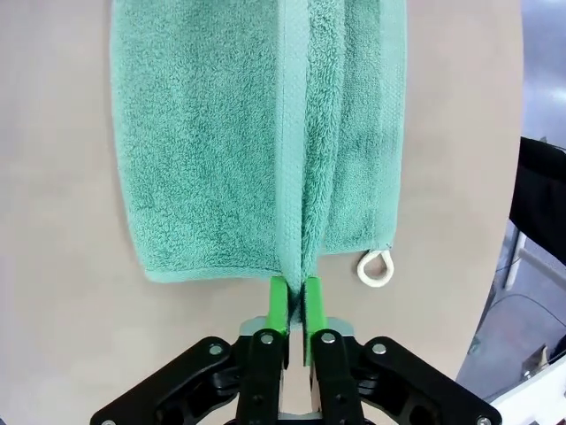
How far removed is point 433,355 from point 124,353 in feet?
0.947

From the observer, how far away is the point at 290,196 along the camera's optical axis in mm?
131

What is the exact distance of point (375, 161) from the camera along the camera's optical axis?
0.194m

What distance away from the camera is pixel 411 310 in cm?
25.0

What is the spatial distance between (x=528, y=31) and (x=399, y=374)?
1.787 metres

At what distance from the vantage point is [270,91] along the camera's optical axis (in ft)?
0.541

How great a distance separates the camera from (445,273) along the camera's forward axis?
0.797 feet

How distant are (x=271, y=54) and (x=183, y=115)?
2.29 inches

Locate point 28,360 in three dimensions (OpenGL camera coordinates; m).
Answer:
(-0.238, -0.132, -0.208)

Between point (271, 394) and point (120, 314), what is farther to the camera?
point (120, 314)

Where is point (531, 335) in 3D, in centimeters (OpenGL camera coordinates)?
(193.8, -91.2, -185.9)

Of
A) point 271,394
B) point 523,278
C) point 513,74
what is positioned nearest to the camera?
point 271,394

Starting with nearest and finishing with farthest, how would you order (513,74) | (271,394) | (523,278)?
1. (271,394)
2. (513,74)
3. (523,278)

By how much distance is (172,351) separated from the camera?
0.733 ft

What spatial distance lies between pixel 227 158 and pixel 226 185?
0.050 ft

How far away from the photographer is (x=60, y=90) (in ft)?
0.483

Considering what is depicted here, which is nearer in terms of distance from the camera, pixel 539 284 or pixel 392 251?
pixel 392 251

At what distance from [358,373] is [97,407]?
0.286 metres

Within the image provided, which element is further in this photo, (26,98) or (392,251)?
(392,251)

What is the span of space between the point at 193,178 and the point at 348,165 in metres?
0.092

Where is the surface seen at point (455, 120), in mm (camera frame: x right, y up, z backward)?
(120, 69, -197)

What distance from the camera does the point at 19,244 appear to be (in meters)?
0.173

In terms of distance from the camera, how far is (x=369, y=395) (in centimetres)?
9.5
